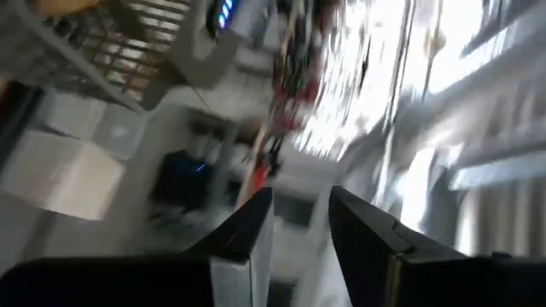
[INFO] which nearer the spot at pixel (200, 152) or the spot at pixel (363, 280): the spot at pixel (363, 280)
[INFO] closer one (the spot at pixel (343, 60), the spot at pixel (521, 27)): the spot at pixel (521, 27)
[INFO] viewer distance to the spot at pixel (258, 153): 3.2 m
